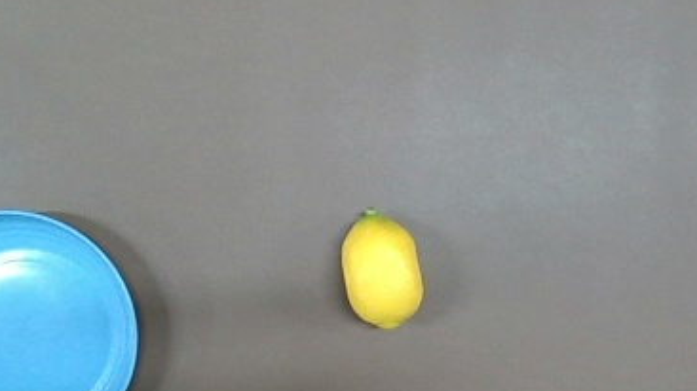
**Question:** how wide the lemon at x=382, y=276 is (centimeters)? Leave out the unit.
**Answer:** 5.4

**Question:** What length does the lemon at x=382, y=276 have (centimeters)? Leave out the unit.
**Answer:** 9.2

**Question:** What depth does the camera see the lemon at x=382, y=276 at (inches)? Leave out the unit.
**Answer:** 21.4

